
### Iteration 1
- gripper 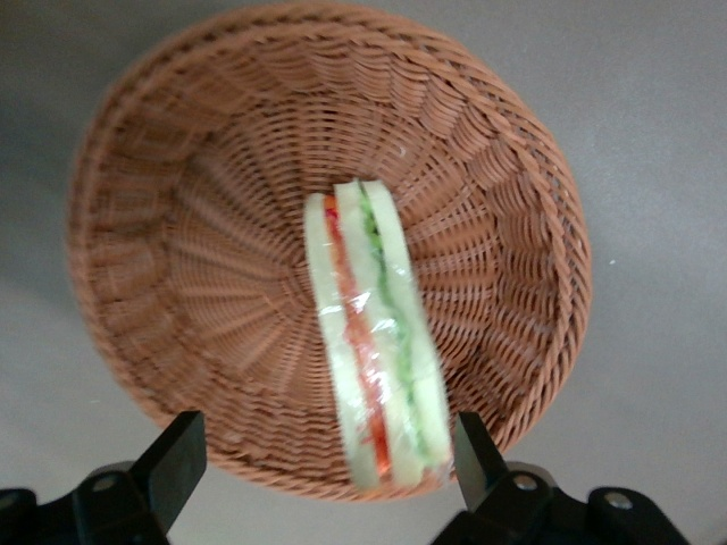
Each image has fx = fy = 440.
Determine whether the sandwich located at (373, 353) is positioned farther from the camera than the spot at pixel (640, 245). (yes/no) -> no

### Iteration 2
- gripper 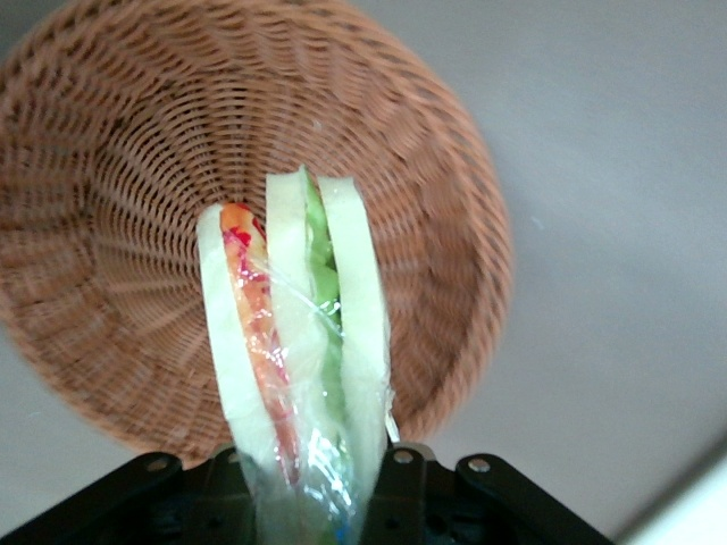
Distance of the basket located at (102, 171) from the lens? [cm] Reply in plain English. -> Seen from the camera, the basket located at (102, 171) lies at a depth of 26.3 cm.
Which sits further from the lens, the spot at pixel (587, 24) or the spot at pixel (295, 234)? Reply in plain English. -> Of the two, the spot at pixel (295, 234) and the spot at pixel (587, 24), the farther is the spot at pixel (587, 24).
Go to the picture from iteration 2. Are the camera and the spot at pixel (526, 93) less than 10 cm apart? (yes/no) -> no
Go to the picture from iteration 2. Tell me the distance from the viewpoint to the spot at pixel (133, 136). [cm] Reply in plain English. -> The distance between the camera and the spot at pixel (133, 136) comes out to 25.2 cm.
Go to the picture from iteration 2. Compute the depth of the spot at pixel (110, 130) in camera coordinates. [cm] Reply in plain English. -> The spot at pixel (110, 130) sits 25.2 cm from the camera.
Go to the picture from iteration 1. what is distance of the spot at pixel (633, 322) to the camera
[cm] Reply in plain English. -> Looking through the camera, the spot at pixel (633, 322) is about 28.1 cm away.
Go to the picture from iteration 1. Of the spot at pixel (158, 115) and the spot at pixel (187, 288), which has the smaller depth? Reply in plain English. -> Of the spot at pixel (158, 115) and the spot at pixel (187, 288), the one in front from the camera's view is the spot at pixel (158, 115).
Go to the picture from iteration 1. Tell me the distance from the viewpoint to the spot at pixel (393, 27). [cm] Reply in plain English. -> The range from the camera to the spot at pixel (393, 27) is 19.3 cm.
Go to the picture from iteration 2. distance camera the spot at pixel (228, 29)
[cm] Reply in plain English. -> The image puts the spot at pixel (228, 29) at a depth of 20.9 cm.
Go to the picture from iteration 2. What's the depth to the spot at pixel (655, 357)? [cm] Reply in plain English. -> The depth of the spot at pixel (655, 357) is 30.7 cm.
